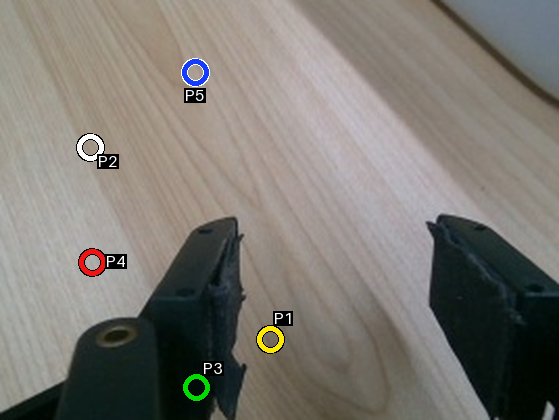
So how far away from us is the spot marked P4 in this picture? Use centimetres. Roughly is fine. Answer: About 13cm from the camera.
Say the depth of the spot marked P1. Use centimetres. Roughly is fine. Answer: It's about 12cm away.
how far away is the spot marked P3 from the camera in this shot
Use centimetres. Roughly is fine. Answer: The depth is 7cm.
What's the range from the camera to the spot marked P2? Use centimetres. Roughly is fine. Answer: About 15cm.
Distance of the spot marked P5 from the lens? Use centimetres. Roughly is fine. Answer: It's about 16cm away.
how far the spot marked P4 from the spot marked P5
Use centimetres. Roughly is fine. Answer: ~7cm
